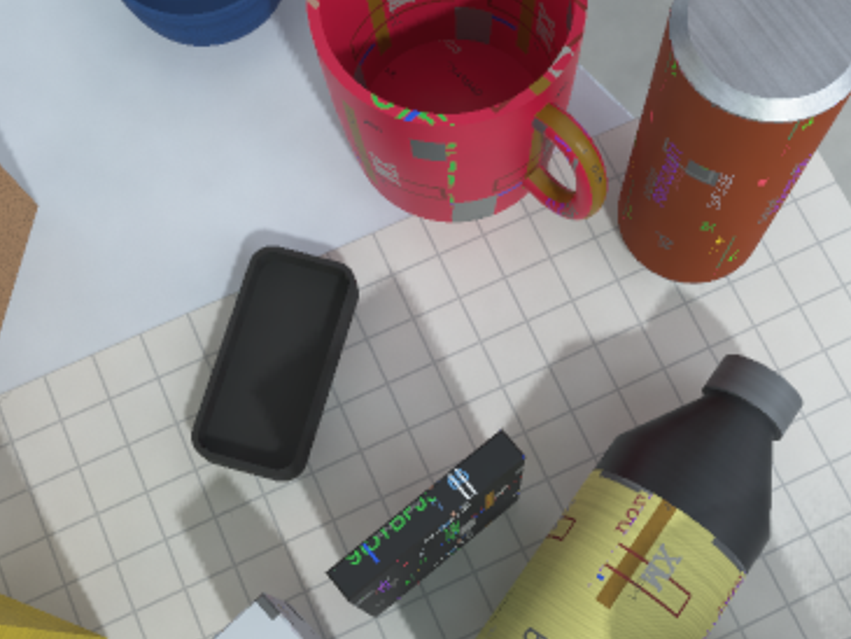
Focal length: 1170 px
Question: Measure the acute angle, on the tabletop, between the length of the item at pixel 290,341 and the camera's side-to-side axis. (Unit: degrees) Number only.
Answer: 74

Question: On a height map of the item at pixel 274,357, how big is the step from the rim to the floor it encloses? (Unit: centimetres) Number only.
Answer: 0.9

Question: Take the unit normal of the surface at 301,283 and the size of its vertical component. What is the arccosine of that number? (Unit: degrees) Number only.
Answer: 0

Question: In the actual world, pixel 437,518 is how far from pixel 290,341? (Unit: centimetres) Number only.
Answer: 12.4

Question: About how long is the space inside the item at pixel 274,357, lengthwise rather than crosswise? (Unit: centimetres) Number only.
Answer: 7.5

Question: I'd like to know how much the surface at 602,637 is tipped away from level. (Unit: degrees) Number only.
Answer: 3

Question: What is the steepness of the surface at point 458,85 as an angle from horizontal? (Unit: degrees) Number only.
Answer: 0

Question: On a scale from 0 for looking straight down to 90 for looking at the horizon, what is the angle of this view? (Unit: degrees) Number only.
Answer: 18

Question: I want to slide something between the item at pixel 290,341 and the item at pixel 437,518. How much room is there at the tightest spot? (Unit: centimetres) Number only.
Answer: 4.5

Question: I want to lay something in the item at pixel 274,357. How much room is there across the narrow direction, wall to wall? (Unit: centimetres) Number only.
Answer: 3.5

